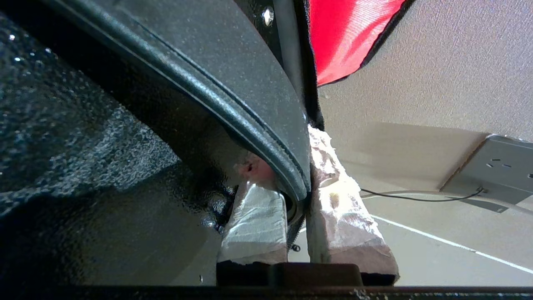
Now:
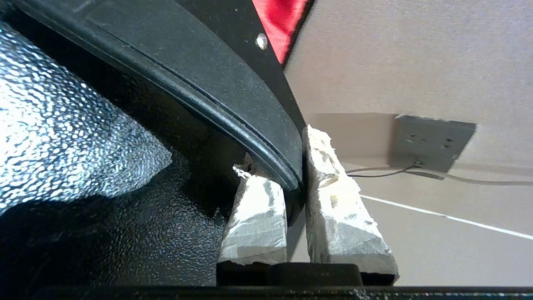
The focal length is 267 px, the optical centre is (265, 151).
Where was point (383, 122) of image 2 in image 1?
[464, 141]
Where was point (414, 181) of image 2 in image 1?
[461, 210]
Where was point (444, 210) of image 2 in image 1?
[476, 245]
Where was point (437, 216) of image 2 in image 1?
[466, 251]
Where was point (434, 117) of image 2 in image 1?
out of view
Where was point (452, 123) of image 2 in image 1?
out of view
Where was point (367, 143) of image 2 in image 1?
[428, 163]
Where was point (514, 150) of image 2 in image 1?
out of view
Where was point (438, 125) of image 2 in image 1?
out of view
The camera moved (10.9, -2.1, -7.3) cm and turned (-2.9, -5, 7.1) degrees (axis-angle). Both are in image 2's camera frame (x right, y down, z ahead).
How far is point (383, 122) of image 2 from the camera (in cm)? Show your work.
In image 1: (464, 141)
Lens distortion: small
Without the rotation = (464, 141) rotated by (2.9, 5, -7.1) degrees = (500, 98)
Disparity in x = 500 - 383 = 117 px
Pixels from centre = 500 - 265 = 235 px
Depth = (focal length * move right - pixels from centre * move ahead) / disparity = (267 * 10.9 - 235 * (-7.3)) / 117 = (2910.3 - (-1715.5)) / 117 = 4625.8 / 117 = 39.5 cm
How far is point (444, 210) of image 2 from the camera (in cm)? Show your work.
In image 1: (476, 245)
Lens distortion: too large to triangulate
Depth: about 59.1 cm
